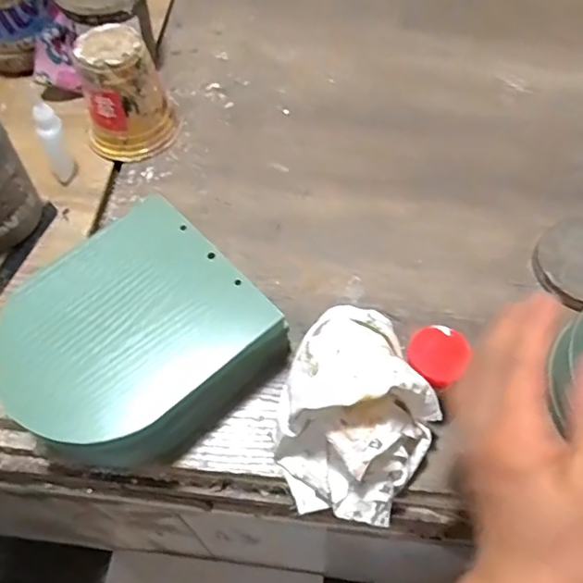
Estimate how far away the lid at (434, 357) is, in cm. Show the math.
Opposite edges: (415, 331), (462, 374)
Real size ≈ 4.3 cm
Size in the image = √((462 − 415)² + (374 − 331)²) = 64 px
Focal length ≈ 570 px
Distance = focal length × real size / size in the image = 570 × 4.3 / 64 = 38.3 cm
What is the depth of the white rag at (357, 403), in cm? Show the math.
Opposite edges: (357, 306), (357, 522)
Real size ≈ 14.2 cm
Size in the image = 522 − 306 = 216 px
Distance = focal length × real size / size in the image = 570 × 14.2 / 216 = 37.5 cm
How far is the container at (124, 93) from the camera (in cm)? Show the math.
Opposite edges: (111, 23), (140, 160)
Real size ≈ 13.0 cm
Size in the image = √((140 − 111)² + (160 − 23)²) = 140 px
Distance = focal length × real size / size in the image = 570 × 13.0 / 140 = 52.9 cm
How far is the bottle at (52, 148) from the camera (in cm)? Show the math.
Opposite edges: (39, 101), (67, 184)
Real size ≈ 7.8 cm
Size in the image = √((67 − 39)² + (184 − 101)²) = 88 px
Distance = focal length × real size / size in the image = 570 × 7.8 / 88 = 50.5 cm
